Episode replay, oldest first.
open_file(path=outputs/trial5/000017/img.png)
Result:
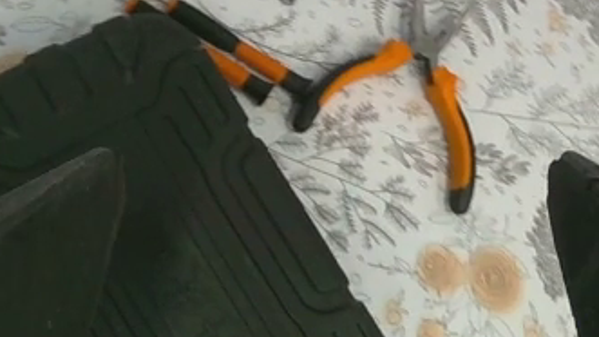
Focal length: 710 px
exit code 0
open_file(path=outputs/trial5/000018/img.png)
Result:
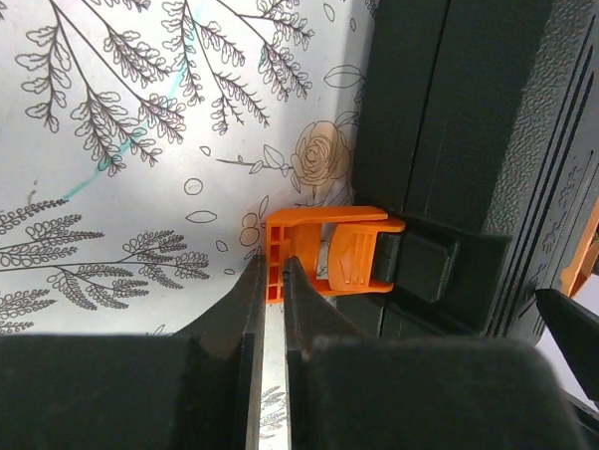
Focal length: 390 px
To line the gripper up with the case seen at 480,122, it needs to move 62 mm to the right.
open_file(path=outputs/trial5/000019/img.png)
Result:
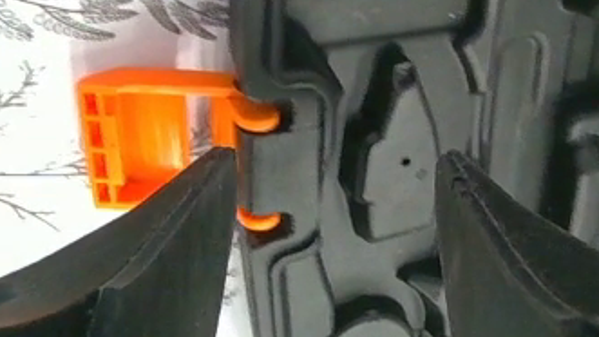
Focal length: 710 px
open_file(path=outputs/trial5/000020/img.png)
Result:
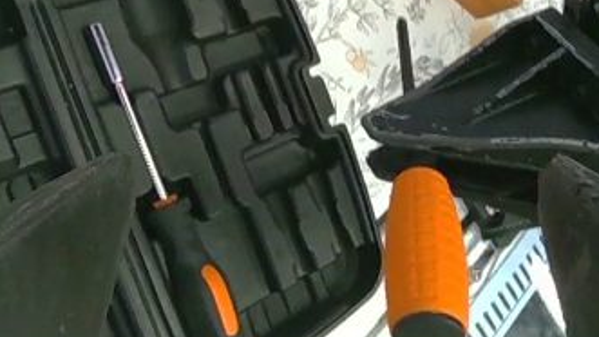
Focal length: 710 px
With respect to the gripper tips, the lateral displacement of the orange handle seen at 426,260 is 26 mm to the right.
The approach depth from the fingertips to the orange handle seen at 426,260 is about 11 mm.
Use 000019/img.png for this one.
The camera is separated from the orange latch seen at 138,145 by 181 mm.
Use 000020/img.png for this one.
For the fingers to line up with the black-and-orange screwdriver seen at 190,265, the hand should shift 80 mm to the left.
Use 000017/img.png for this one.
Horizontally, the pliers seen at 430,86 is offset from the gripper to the right.
